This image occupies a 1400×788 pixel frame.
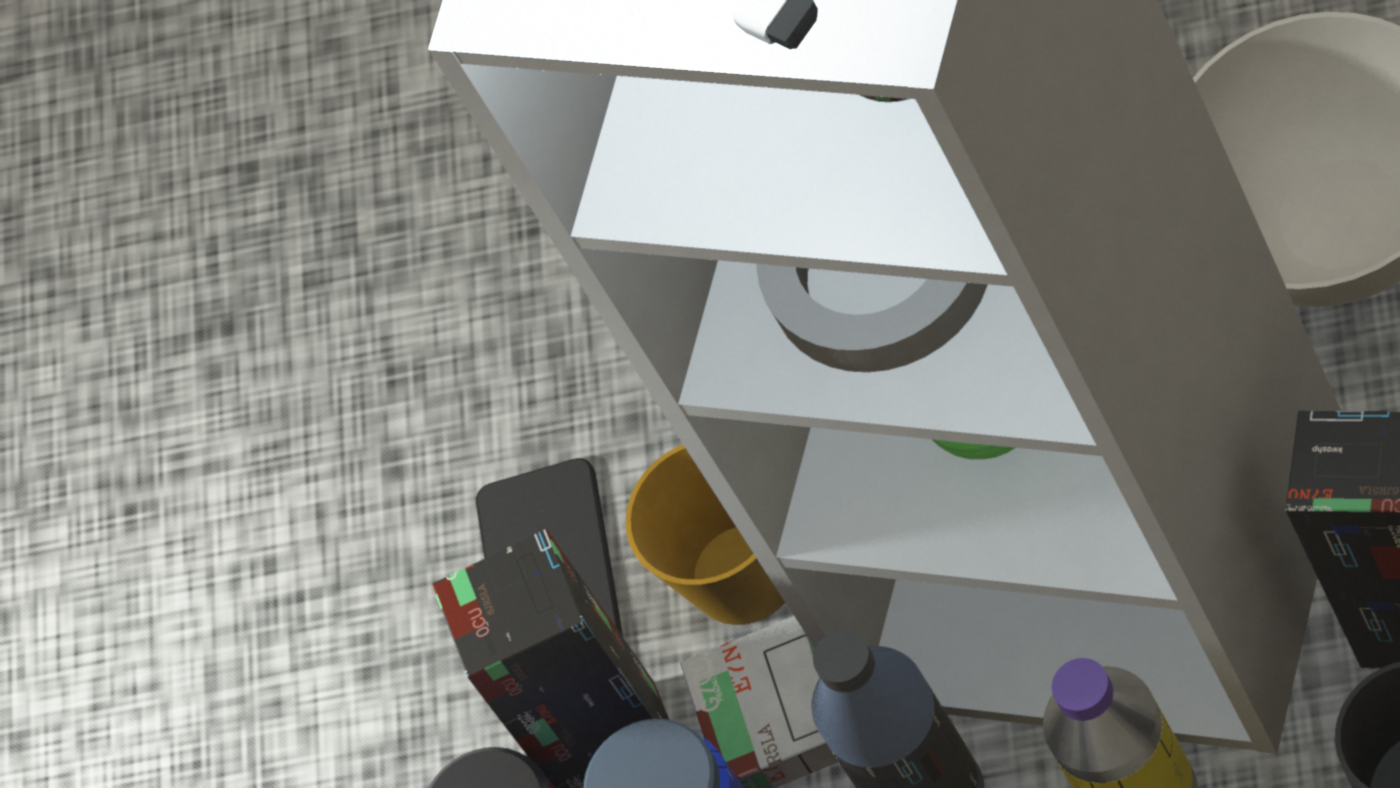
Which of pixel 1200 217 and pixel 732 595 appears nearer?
pixel 1200 217

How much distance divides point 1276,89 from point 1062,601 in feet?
1.052

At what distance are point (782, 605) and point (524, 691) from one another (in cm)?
21.6

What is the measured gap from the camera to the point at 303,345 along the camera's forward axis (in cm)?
368.6

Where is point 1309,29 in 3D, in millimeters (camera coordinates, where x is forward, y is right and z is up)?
(3505, 338, 202)

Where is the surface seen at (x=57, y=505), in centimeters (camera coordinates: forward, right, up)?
(368.5, -37.5, -6.5)

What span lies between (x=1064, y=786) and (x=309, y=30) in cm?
71.8

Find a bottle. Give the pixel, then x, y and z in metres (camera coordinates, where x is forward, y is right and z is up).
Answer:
(886, 719), at (3.301, 0.097, -0.170)

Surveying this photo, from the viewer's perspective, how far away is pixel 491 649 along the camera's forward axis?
3.325 m

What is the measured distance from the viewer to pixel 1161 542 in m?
3.165

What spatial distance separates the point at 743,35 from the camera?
2.822 m

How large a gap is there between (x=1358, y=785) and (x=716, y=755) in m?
0.343

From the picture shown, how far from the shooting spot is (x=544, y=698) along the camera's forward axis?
3364 millimetres

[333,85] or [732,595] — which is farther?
[333,85]

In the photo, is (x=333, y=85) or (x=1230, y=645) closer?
(x=1230, y=645)

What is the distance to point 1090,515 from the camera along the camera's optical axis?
10.713 ft

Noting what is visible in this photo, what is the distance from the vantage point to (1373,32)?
3.493 meters

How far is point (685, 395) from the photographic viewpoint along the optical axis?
10.373 feet
